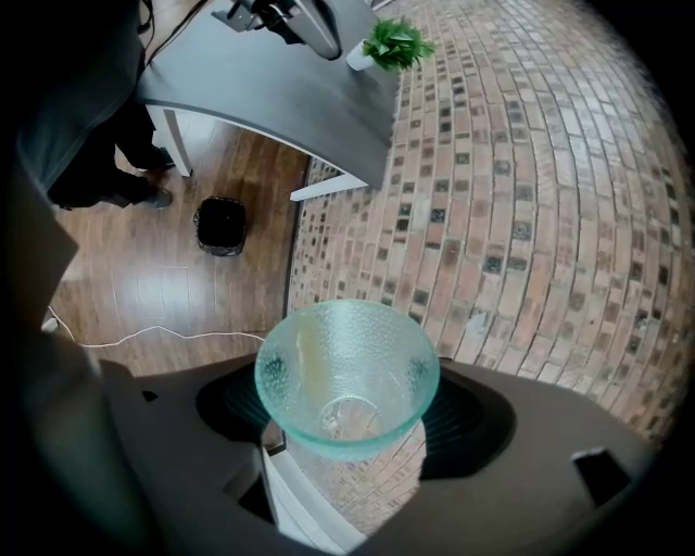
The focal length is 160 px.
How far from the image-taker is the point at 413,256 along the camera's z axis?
0.51m

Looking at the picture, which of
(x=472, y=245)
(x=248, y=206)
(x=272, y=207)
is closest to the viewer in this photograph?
(x=472, y=245)

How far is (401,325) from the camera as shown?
7.9 cm

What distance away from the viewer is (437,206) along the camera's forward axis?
0.45 metres

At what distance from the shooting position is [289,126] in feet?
1.07

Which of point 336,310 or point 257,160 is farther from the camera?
point 257,160

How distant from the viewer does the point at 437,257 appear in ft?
1.49

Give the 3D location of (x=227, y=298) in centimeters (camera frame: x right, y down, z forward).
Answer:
(-80.2, 16.2, 94.5)

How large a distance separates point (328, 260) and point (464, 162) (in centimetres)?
69.6

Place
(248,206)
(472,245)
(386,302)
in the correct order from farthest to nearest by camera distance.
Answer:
(248,206) → (386,302) → (472,245)

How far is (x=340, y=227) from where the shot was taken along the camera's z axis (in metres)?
0.78

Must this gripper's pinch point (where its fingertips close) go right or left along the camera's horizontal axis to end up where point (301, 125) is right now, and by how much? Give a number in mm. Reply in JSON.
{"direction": "left", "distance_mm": 118}

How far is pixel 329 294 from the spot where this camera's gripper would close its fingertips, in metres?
0.72

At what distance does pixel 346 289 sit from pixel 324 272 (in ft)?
0.63

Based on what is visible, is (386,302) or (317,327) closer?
(317,327)

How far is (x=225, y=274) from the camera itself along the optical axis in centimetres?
90.9

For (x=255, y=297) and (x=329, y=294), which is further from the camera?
(x=255, y=297)

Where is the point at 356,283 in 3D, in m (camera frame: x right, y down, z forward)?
(0.037, 0.043, 0.690)

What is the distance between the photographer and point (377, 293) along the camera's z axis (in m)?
0.61

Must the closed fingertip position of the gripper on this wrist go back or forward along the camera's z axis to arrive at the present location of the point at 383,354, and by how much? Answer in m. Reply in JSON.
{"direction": "back", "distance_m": 0.019}

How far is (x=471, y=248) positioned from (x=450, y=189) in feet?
0.62

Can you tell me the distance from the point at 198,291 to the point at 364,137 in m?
1.20

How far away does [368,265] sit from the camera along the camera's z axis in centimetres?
64.6

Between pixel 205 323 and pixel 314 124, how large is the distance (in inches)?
48.97

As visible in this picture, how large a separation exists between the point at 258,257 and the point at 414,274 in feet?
3.21

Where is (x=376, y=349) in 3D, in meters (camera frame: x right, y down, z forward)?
(0.016, 0.044, 0.090)

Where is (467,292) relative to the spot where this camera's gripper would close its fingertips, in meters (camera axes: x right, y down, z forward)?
(0.333, -0.001, 0.284)
